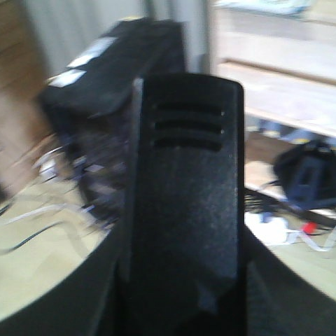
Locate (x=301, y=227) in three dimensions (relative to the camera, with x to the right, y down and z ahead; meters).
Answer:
(0.487, 0.216, 1.254)

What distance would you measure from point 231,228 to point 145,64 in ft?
3.438

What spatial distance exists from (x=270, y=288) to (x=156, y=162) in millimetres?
42

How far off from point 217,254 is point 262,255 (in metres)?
0.013

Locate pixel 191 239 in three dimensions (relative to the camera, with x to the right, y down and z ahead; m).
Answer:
(0.006, 0.019, 0.091)

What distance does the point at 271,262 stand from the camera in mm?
91

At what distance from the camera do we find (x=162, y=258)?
0.296ft

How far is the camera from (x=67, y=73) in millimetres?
1086

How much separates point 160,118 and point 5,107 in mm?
1432

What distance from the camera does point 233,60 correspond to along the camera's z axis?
3.104 ft

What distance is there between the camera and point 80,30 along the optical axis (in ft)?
5.170

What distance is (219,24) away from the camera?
2.832ft

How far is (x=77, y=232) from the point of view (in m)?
1.350

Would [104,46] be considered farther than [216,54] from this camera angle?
Yes

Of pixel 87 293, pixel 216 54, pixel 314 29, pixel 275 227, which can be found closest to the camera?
pixel 87 293

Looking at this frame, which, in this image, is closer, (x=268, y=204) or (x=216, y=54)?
(x=216, y=54)

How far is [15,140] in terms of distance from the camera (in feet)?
4.777
